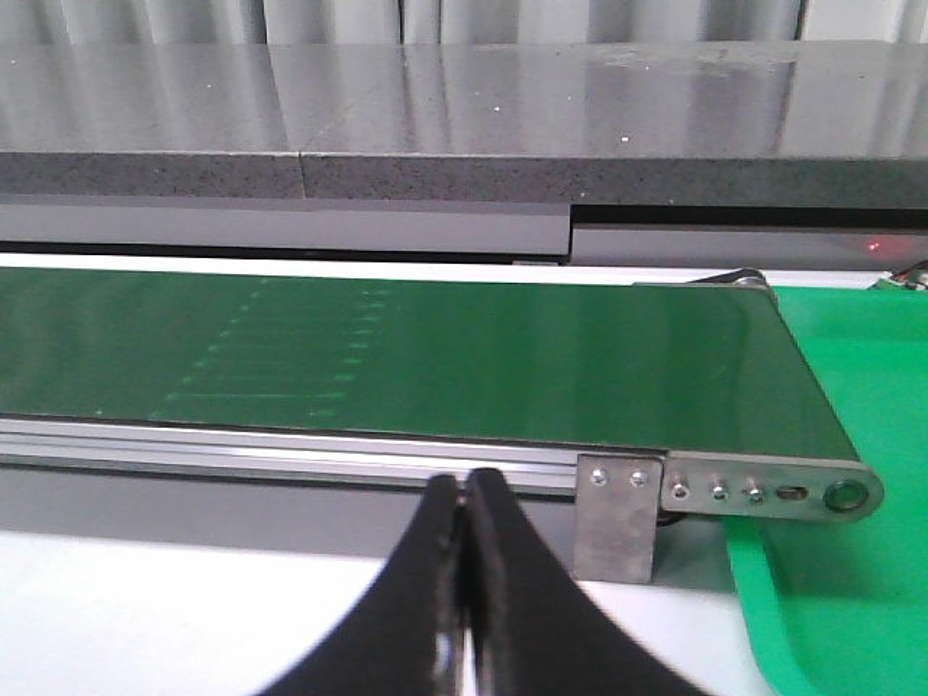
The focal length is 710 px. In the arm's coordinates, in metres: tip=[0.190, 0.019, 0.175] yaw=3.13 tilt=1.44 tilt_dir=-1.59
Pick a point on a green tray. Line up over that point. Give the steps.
Green tray: at (833, 593)
Spot straight below the gripper: below the image
Error right in the image ≈ 0.152 m
Error up in the image ≈ 0.128 m
Image right, in the arm's axes = (cos(yaw), sin(yaw)) = (cos(3.13), sin(3.13)) = (-1.000, 0.012)
Image up, in the arm's axes = (-sin(yaw), cos(yaw)) = (-0.012, -1.000)
Move = error right × image right + error up × image up = 0.152 × (-1.000, 0.012) + 0.128 × (-0.012, -1.000) = (-0.154, -0.126) m
New position = tip + move = (0.190, 0.019) + (-0.154, -0.126) = (0.036, -0.107) m
Length of the move = √((-0.154)² + (-0.126)²) = 0.199 m
Lined up to begin with (within 0.02 m)? 0.199 ≥ 0.02, so no
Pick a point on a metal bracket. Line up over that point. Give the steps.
Metal bracket: at (616, 486)
Spot straight below the gripper: below the image
Error right in the image ≈ 0.059 m
Error up in the image ≈ 0.138 m
Image right, in the arm's axes = (cos(yaw), sin(yaw)) = (cos(3.13), sin(3.13)) = (-1.000, 0.012)
Image up, in the arm's axes = (-sin(yaw), cos(yaw)) = (-0.012, -1.000)
Move = error right × image right + error up × image up = 0.059 × (-1.000, 0.012) + 0.138 × (-0.012, -1.000) = (-0.061, -0.137) m
New position = tip + move = (0.190, 0.019) + (-0.061, -0.137) = (0.129, -0.118) m
Length of the move = √((-0.061)² + (-0.137)²) = 0.150 m
Lined up to begin with (within 0.02 m)? 0.150 ≥ 0.02, so no
